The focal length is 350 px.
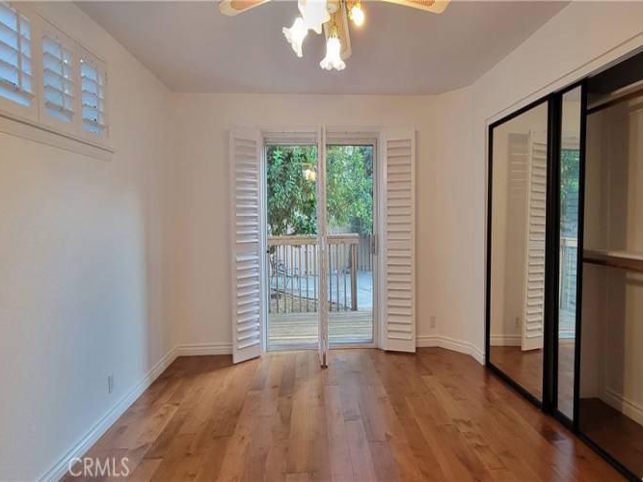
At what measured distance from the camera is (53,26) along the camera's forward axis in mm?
1831

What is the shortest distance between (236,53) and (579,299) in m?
2.81

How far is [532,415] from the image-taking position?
2.28 meters

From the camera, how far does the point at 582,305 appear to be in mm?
2087

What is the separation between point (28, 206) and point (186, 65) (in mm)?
1678

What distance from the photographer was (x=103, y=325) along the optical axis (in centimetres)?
222

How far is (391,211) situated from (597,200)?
1657 millimetres

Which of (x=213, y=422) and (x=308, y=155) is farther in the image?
(x=308, y=155)

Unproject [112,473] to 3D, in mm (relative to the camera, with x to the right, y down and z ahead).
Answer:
(-1085, 1210, 1840)

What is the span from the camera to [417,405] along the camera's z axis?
7.99 feet

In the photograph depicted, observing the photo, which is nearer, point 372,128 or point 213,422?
point 213,422

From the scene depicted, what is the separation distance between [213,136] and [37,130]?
1.80 m

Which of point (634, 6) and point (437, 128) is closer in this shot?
point (634, 6)

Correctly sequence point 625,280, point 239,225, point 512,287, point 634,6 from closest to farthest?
point 634,6
point 625,280
point 512,287
point 239,225

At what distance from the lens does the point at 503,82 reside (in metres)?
2.70

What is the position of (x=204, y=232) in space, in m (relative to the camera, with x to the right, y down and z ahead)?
(-1.13, -0.08, 3.42)

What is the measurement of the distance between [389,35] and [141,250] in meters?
2.37

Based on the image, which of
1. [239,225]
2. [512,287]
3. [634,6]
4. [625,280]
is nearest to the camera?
[634,6]

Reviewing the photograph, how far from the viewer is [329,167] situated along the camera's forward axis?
3688mm

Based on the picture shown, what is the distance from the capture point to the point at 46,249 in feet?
5.77

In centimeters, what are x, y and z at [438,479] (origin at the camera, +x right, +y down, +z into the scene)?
(58, 119, 173)

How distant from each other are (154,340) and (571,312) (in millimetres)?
3092

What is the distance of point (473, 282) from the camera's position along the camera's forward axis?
3.22m
